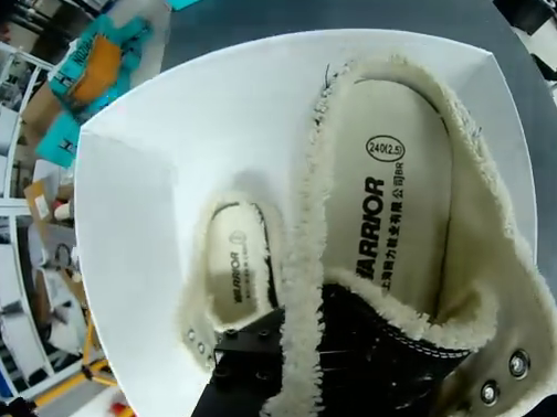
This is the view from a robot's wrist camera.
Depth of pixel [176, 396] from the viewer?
That's 17.8 cm.
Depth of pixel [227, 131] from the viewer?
That's 20.8 cm.
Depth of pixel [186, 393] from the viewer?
That's 19.9 cm.
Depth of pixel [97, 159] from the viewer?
That's 15.1 cm.
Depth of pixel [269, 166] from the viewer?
That's 24.2 cm.
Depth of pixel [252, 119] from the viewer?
That's 19.1 cm.
